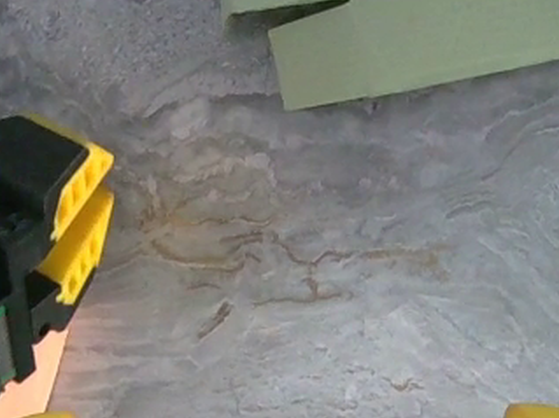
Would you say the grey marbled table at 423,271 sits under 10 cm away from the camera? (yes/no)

No

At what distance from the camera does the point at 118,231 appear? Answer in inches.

I'd estimate 13.3 in.

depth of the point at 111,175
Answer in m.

0.340 m.

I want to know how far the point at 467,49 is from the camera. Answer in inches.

Estimated at 9.3 in.

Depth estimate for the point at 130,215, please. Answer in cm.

Maybe 33.3 cm.

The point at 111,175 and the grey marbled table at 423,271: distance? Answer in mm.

About 165 mm.

